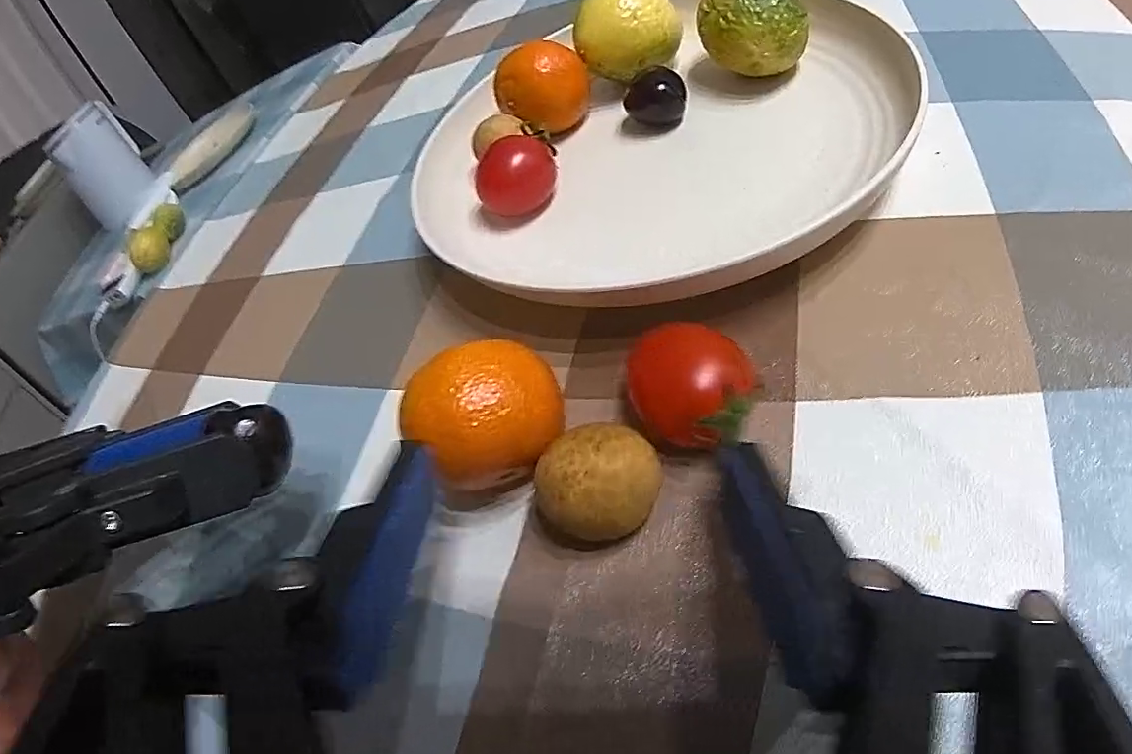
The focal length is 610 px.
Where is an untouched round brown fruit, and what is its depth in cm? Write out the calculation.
Position in the image: (598, 481)
Endpoints: (534, 485), (662, 485)
Size in pixels = 662 - 534 = 128 px
Actual size ≈ 2.8 cm
Distance = focal length · actual size / size in pixels = 610 · 2.8 / 128 = 13.3 cm
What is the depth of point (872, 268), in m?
0.16
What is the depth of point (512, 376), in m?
0.14
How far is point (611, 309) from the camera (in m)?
0.19
